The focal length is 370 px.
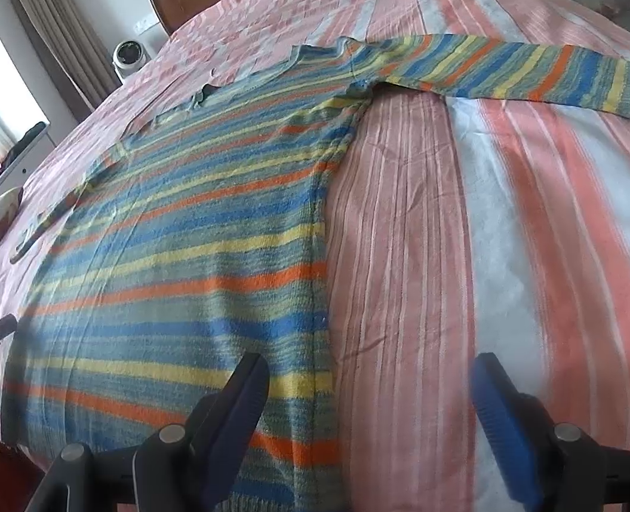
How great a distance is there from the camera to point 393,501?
4.49 inches

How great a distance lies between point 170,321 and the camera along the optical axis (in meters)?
0.210

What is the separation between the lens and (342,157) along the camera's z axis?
0.823 ft

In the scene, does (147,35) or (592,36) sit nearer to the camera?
(592,36)

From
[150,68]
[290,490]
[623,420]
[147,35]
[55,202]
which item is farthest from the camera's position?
[147,35]

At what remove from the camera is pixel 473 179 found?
0.626 ft

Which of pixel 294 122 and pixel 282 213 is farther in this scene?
pixel 294 122

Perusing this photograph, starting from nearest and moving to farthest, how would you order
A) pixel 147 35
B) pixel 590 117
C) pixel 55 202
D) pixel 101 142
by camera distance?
1. pixel 590 117
2. pixel 55 202
3. pixel 101 142
4. pixel 147 35

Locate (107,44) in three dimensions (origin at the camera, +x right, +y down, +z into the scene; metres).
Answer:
(-1.553, -1.492, 2.011)

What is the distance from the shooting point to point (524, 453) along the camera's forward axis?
6.2cm

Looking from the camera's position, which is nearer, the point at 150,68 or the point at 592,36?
the point at 592,36

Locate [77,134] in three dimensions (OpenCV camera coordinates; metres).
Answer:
(-0.737, -0.365, 0.906)

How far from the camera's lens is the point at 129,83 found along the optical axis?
3.665ft

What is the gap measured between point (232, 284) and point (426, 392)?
12.2 centimetres

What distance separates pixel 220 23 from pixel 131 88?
1.745 feet

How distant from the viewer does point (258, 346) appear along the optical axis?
17.6 centimetres

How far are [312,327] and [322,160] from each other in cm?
12.9

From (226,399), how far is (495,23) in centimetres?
44.0

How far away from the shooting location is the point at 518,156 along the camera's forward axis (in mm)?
188

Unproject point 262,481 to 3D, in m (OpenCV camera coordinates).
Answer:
(-0.026, 0.097, 0.137)

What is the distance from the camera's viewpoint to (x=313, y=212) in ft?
0.712

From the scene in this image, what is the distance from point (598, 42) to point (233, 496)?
18.61 inches

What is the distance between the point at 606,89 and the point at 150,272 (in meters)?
0.368
